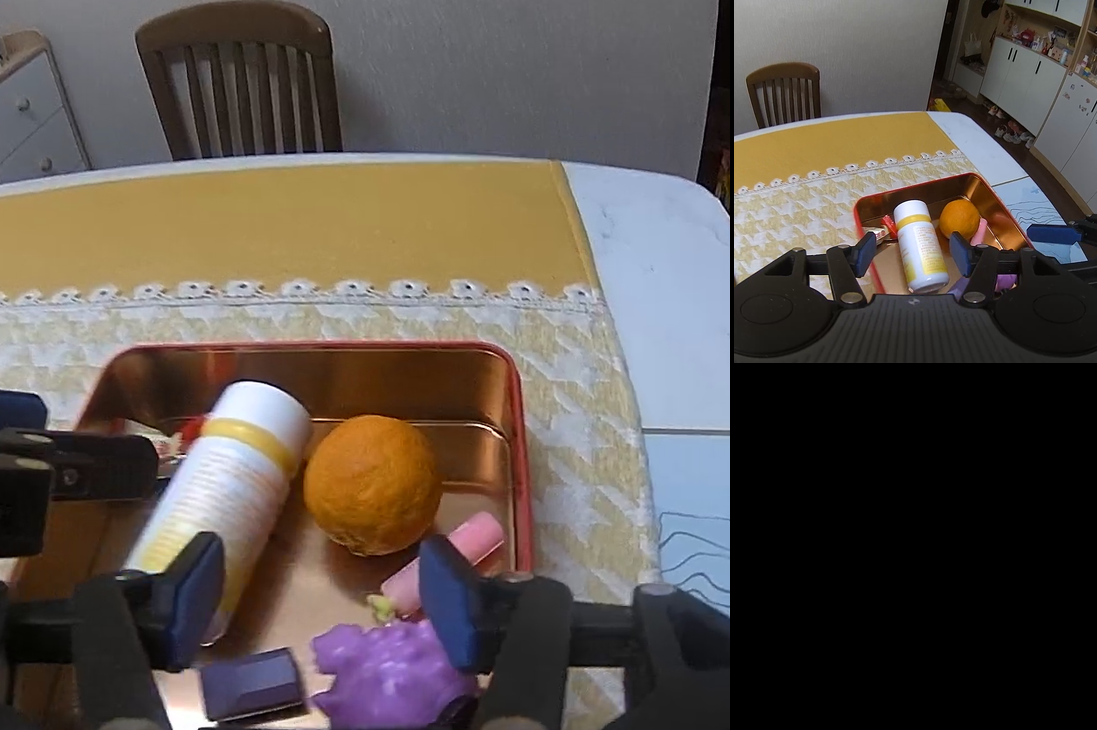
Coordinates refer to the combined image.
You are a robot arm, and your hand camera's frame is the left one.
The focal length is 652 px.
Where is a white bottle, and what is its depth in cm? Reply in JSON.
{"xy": [225, 491], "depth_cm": 24.6}
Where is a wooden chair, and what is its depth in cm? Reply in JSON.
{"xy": [242, 82], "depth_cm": 108.5}
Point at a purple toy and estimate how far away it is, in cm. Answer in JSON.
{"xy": [392, 674], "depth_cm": 18.4}
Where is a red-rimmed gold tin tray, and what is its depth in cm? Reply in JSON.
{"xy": [304, 349], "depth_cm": 28.1}
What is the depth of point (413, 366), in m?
0.278
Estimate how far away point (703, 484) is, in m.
0.272
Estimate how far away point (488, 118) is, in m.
1.123
